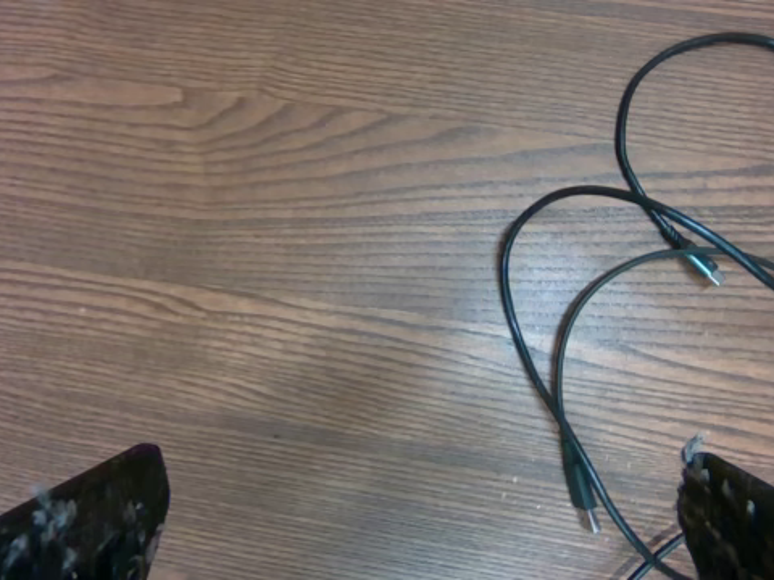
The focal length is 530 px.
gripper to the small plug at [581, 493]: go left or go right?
Easy: right.
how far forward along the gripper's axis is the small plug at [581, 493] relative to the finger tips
Roughly 0.141 m ahead of the tips.
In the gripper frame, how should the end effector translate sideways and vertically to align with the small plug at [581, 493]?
Move 0.085 m to the right and 0.158 m down.
